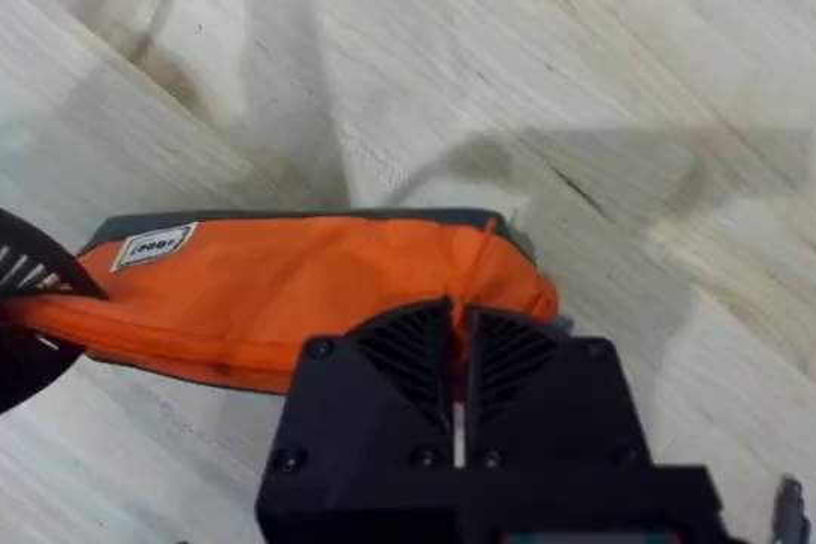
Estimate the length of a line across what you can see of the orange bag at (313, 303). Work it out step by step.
Real span ≈ 20.5 cm
Endpoints: (6, 302), (556, 305)
Span in the image = √((556 − 6)² + (305 − 302)²) = 550 px
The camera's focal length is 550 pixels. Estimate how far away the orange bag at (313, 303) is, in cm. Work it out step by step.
Depth = focal length × real span / span in the image = 550 × 20.5 / 550 = 20.5 cm
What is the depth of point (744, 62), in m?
0.248
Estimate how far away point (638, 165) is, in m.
0.259
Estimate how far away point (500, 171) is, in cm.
26.6
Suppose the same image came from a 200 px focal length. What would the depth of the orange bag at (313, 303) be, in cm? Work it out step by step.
Depth = focal length × real span / span in the image = 200 × 20.5 / 550 = 7.5 cm
